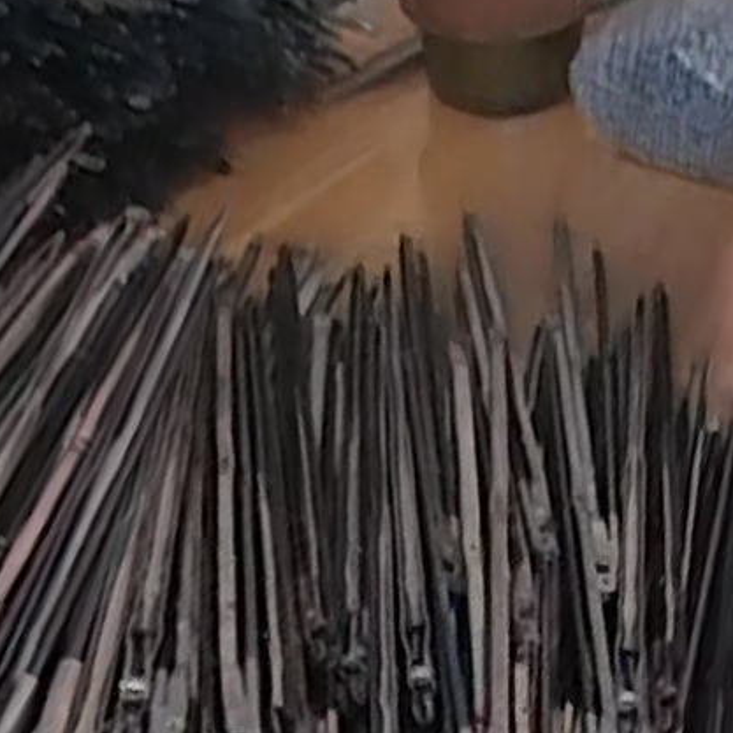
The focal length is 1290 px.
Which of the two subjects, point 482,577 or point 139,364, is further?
point 139,364

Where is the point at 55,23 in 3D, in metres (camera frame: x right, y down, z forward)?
(-0.109, -0.121, 0.473)

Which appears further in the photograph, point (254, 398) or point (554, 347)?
point (554, 347)

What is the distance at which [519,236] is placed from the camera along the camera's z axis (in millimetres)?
466

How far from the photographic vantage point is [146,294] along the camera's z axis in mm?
358

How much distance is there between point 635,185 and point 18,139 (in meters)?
0.22

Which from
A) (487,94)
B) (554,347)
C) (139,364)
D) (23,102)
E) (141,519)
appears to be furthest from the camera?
(487,94)

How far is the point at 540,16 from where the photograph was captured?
49.4 centimetres

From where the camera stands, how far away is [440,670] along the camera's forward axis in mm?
278

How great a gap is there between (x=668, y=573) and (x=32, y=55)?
11.35 inches

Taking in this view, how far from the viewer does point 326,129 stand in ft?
1.77

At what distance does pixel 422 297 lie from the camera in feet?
1.38

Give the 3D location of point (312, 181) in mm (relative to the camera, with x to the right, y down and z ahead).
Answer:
(-21, -72, 511)

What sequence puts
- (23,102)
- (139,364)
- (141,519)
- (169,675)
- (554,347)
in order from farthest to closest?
1. (23,102)
2. (554,347)
3. (139,364)
4. (141,519)
5. (169,675)

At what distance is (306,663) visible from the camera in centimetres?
27.0

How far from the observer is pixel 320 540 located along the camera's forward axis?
0.30 metres

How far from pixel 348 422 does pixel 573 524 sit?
0.218 feet

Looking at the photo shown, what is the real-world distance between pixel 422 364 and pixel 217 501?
9.2 cm

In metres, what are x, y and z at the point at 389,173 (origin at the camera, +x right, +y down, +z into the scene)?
(0.009, -0.076, 0.514)

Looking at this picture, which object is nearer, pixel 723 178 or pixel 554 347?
pixel 554 347

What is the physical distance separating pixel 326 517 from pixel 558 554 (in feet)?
0.19

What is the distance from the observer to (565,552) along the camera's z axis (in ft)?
1.04

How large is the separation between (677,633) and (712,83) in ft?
0.71
